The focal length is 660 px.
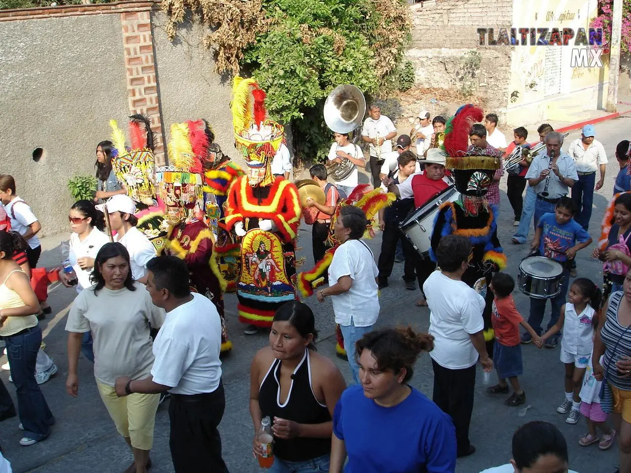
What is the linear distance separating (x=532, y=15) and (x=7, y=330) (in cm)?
1782

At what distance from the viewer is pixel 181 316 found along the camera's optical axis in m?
3.72

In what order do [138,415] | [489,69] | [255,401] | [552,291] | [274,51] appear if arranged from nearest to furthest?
[255,401], [138,415], [552,291], [274,51], [489,69]

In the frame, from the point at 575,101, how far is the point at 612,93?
3.98ft

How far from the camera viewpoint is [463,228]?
5832 mm

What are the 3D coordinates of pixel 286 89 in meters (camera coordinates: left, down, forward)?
(0.53, -2.64, 11.86)

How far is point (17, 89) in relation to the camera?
30.9 feet

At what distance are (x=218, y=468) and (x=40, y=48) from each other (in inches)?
301

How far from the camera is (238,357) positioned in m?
6.55

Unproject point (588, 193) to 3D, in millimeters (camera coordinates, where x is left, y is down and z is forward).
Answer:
(-3876, -612, 9359)

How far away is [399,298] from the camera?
787 centimetres

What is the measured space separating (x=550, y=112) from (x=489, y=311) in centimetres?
1631

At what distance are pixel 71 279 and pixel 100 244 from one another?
1.65ft

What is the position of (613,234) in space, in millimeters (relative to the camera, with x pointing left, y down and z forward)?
(-2656, -15, 5883)

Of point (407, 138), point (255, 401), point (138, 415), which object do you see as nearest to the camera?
point (255, 401)

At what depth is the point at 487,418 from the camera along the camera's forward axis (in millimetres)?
5383

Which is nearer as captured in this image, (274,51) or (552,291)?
(552,291)

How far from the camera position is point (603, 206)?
1133cm

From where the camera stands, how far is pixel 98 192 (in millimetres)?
8234

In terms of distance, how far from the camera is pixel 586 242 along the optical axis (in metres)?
6.36

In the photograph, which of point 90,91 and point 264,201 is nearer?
point 264,201

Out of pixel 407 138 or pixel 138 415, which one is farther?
pixel 407 138

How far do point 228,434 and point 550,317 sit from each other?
377 cm
